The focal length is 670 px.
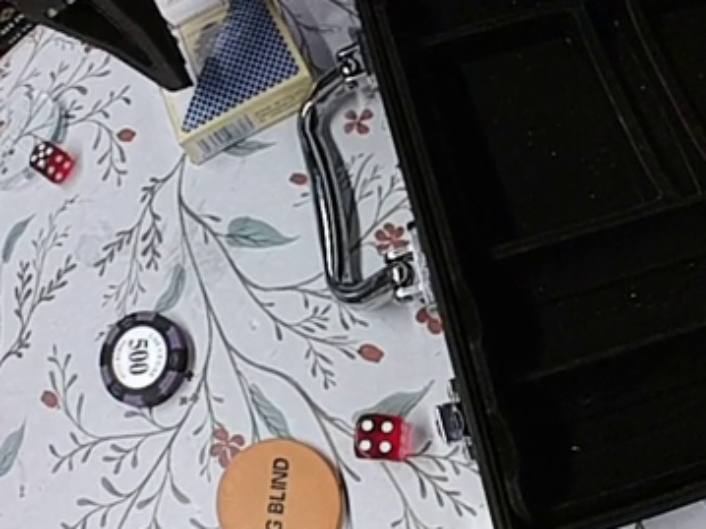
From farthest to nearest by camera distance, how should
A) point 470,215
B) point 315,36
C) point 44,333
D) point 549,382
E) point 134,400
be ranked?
point 315,36 → point 44,333 → point 134,400 → point 470,215 → point 549,382

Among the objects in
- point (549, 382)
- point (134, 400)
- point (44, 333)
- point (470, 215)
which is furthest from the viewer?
point (44, 333)

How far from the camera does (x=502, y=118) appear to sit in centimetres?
26.4

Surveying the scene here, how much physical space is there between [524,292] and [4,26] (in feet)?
1.170

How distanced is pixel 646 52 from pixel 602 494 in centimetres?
17.5

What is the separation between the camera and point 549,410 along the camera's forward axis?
0.703 feet

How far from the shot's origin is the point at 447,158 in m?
0.240

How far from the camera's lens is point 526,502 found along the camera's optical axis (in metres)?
0.184

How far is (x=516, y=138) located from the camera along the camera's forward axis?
10.21 inches

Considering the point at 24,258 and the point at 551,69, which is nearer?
the point at 551,69

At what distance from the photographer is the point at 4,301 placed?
11.91 inches

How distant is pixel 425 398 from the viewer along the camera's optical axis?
0.239m

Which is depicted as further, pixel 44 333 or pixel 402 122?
pixel 44 333

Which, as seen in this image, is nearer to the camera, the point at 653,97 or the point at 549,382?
the point at 549,382

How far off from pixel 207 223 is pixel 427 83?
0.365 ft

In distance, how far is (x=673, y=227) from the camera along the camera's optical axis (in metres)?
0.221

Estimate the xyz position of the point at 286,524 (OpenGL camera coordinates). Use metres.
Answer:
(-0.025, -0.094, -0.230)

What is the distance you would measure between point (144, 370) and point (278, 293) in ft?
0.209

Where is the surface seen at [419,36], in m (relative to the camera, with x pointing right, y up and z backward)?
(0.028, 0.096, -0.272)

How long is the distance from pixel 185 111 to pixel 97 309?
3.83 inches

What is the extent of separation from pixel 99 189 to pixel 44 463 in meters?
0.132

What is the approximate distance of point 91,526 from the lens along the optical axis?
25.1 centimetres

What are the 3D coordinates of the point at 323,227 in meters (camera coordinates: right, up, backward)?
(-0.011, 0.015, -0.261)
